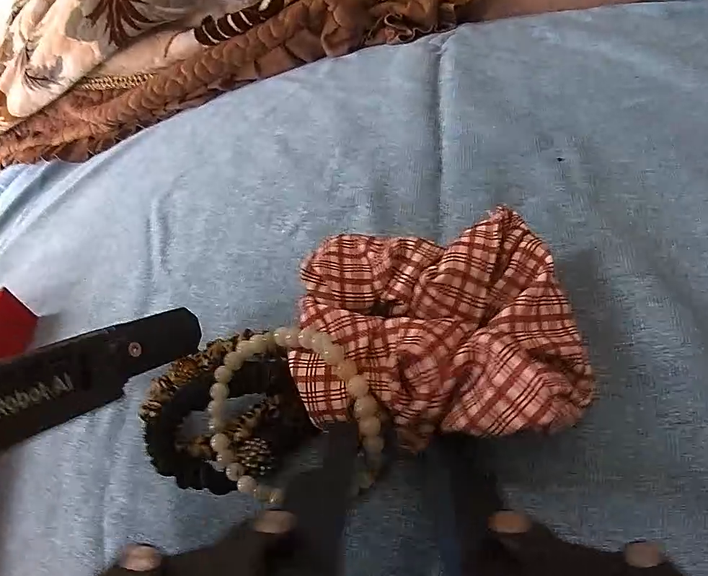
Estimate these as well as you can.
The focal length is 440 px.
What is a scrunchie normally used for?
A scrunchie is normally used for tying back or holding hair.
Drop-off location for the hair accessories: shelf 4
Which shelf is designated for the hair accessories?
Shelf 4
If you measured from the camera, would the spot at (325, 114) or the blue cloth @ (680, 328) be closer?
Looks like the blue cloth @ (680, 328).
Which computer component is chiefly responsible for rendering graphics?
The graphics processing unit (GPU)
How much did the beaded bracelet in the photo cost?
The photo does not show what the bracelet cost, so I cannot tell.
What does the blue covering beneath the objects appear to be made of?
It appears to be made of a soft woven or plush fabric.
